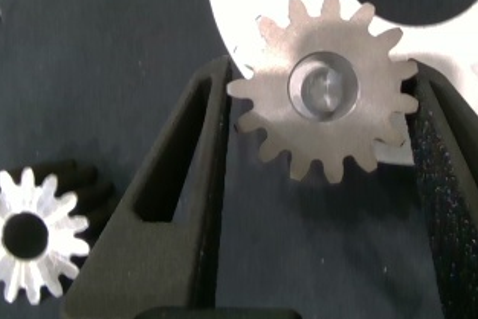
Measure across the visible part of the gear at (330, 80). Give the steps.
Physical span ≈ 3.9 cm
Edge pixels: (290, 168), (366, 5)
Span in pixels = √((366 - 290)² + (168 - 5)²) = 180 px
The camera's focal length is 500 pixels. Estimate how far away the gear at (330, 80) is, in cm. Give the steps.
Distance = focal length · physical span / span in pixels = 500 · 3.9 / 180 = 10.8 cm
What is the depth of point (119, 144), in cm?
17.4
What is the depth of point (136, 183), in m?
0.08
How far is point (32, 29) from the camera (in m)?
0.18
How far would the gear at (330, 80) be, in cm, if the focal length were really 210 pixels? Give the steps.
Distance = focal length · physical span / span in pixels = 210 · 3.9 / 180 = 4.5 cm
